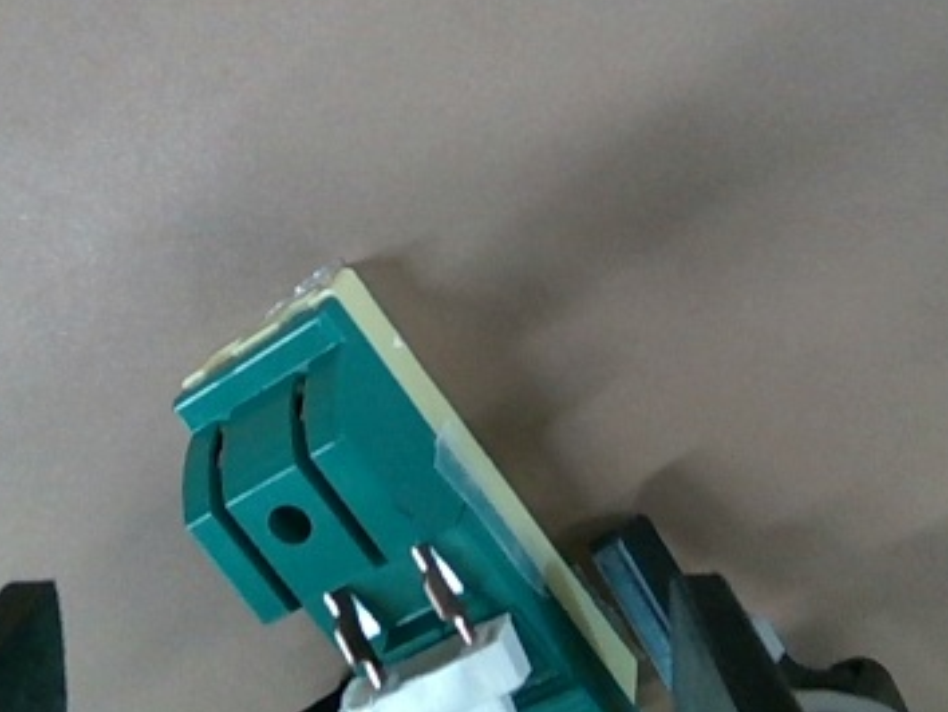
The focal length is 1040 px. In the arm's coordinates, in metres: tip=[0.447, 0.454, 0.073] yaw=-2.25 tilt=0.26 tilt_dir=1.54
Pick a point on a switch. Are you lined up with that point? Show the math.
Switch: at (392, 579)
Where the gripper would land: (431, 450)
Error right in the image ≈ -0.007 m
Error up in the image ≈ -0.025 m
Image right, in the arm's axes = (cos(yaw), sin(yaw)) = (cos(-2.25), sin(-2.25)) = (-0.628, -0.778)
Image up, in the arm's axes = (-sin(yaw), cos(yaw)) = (0.778, -0.628)
Move = error right × image right + error up × image up = -0.007 × (-0.628, -0.778) + (-0.025) × (0.778, -0.628) = (-0.015, 0.021) m
Target = tip + move = (0.447, 0.454) + (-0.015, 0.021) = (0.432, 0.475) m
Length of the move = √((-0.015)² + 0.021²) = 0.026 m
Lined up (within 0.02 m)? 0.026 ≥ 0.02, so no
